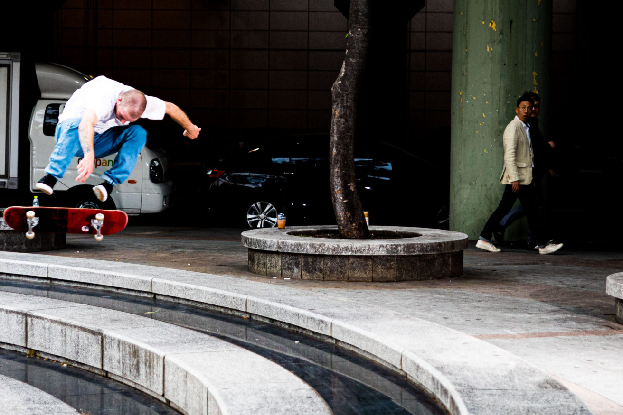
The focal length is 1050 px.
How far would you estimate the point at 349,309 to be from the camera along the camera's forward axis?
24.1 ft

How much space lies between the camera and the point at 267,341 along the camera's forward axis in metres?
6.77

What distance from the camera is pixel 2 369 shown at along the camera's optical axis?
22.5ft

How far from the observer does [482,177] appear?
13.1 m

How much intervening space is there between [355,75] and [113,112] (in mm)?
2371

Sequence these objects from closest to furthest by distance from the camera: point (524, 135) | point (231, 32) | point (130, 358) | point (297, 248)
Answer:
point (130, 358), point (297, 248), point (524, 135), point (231, 32)

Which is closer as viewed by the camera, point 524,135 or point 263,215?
point 524,135

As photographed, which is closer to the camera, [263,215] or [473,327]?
[473,327]

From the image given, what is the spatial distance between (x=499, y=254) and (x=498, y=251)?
0.27 metres

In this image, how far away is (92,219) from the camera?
32.9ft

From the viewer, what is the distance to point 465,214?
13.3 meters

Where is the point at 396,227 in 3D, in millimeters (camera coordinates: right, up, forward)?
(916, -220, 11444)

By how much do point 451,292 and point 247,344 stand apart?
2695 mm

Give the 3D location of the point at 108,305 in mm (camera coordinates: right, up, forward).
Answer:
(-1561, -752, 7963)

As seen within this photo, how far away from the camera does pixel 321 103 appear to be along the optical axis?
2948 cm

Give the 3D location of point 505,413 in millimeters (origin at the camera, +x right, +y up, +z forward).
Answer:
(826, -883, 4579)

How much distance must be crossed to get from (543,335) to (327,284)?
2499 mm

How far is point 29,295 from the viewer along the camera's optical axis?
8.25 metres

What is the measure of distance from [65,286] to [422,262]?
318cm

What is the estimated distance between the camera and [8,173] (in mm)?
16135

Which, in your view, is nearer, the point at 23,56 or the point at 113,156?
the point at 113,156

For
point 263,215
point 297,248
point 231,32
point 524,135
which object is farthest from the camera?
point 231,32

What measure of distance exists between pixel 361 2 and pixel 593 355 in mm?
4615
